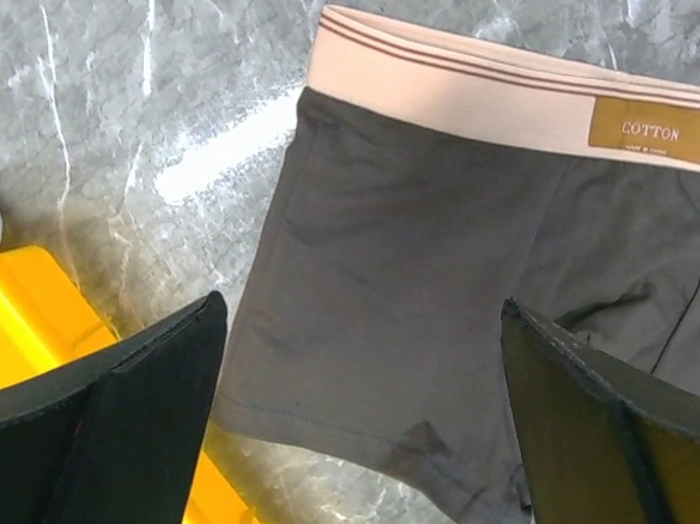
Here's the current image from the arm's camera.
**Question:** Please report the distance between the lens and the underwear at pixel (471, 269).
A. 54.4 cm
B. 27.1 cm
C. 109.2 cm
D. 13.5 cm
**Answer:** B.

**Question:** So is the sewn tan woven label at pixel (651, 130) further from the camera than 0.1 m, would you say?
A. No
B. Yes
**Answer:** B.

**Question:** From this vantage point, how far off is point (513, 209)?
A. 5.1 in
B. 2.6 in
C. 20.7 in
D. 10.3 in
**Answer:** D.

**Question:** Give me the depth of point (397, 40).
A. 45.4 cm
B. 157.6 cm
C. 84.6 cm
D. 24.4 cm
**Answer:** D.

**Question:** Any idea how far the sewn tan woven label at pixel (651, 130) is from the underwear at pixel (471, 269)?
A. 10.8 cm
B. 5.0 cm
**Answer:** A.

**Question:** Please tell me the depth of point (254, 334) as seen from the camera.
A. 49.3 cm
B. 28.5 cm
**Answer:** B.

